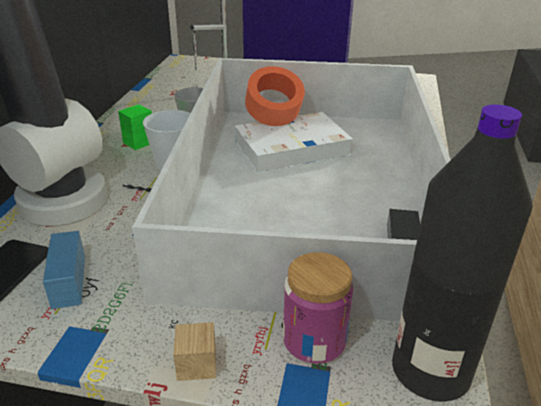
further back: the block at (133, 126) or the cube at (194, 351)	the block
the surface at (70, 240) camera range	70 cm
more distant of the surface at (245, 308) / the surface at (320, 227)	the surface at (320, 227)
depth reading for the surface at (93, 312)	66 cm
viewer distance to the surface at (50, 249)	69 cm
camera depth of the surface at (284, 224)	81 cm
Distance (the surface at (320, 227), the cube at (194, 351))	32 cm
